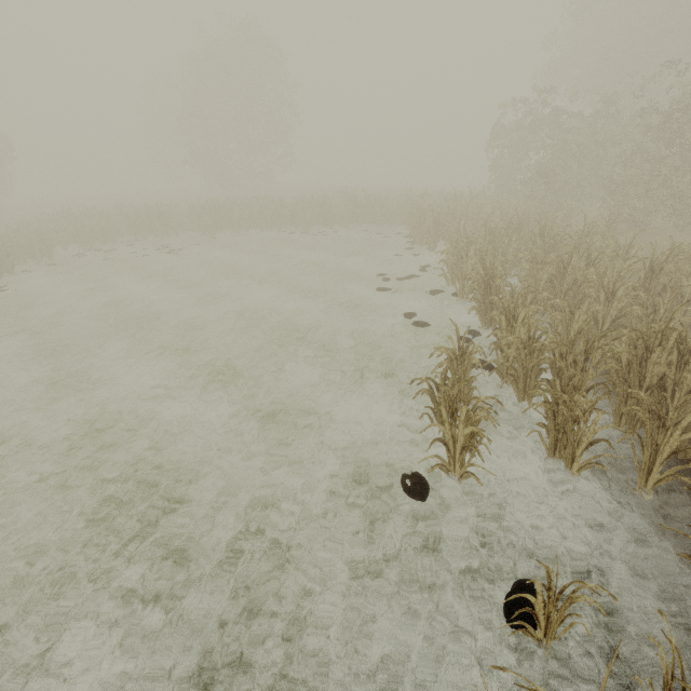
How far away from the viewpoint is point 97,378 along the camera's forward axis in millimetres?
8320

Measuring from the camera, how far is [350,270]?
1442 cm

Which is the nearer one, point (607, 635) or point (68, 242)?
point (607, 635)

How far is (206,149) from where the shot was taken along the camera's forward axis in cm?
3133

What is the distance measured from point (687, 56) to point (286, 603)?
32.5 m

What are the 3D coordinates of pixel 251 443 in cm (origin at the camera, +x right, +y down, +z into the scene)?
(-170, 176, 621)

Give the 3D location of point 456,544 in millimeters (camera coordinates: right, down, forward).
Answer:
(1370, 2466, 4277)

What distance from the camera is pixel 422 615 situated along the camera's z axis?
3.68 m

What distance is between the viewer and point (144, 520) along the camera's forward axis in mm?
4988

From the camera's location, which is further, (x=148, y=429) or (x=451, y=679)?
(x=148, y=429)

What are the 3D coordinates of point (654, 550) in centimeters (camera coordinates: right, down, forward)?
(348, 230, 389)

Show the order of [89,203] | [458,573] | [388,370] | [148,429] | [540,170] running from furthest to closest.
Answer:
[89,203] > [540,170] > [388,370] > [148,429] > [458,573]

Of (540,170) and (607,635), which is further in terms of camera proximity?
(540,170)

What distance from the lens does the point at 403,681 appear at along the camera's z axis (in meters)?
3.23

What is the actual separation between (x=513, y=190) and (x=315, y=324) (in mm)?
18411

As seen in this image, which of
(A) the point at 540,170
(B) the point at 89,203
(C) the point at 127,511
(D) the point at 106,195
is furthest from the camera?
(D) the point at 106,195

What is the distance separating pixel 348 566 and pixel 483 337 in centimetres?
622

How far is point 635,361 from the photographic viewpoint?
4.73 meters

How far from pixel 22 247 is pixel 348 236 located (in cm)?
1613

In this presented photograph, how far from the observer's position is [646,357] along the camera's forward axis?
4684 millimetres

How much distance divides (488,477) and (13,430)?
8850 mm

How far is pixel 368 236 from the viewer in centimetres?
1916
